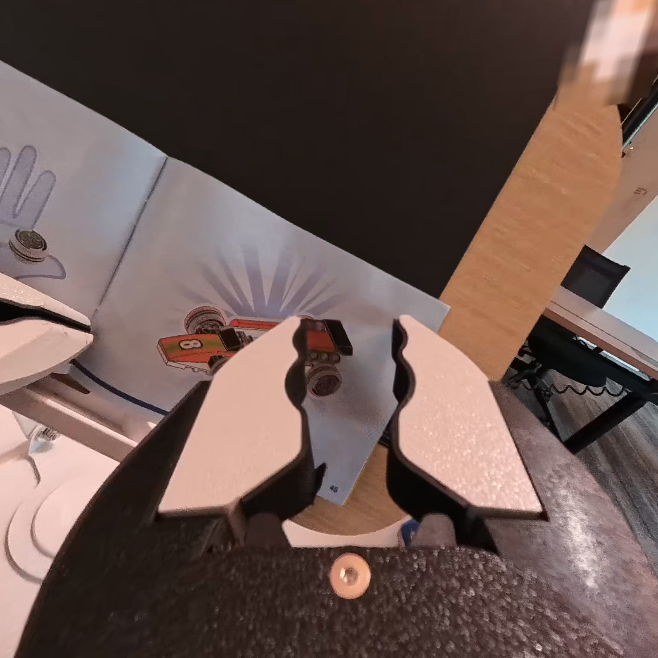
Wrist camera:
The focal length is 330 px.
Query: How far is the point at column 332, row 82 from where the picture was taken?
1. 9.0 inches
2. 5.1 inches
Result: 2. 5.1 inches
Query: depth check: the point at column 621, row 209 vs the point at column 298, row 288, which is farther
1. the point at column 298, row 288
2. the point at column 621, row 209
Result: 2. the point at column 621, row 209
Query: In this image, is the point at column 57, row 386 over 9.7 inches away from the camera?
1. No
2. Yes
Result: 1. No
Query: is the point at column 548, row 149 closer than 8.4 inches to the camera
1. No
2. Yes
Result: 2. Yes
Query: Estimate the distance between the camera and the point at column 420, row 182.
1. 5.1 inches
2. 10.0 inches
Result: 1. 5.1 inches
Query: The point at column 248, row 334 — depth?
1. 8.0 inches
2. 5.4 inches
Result: 2. 5.4 inches
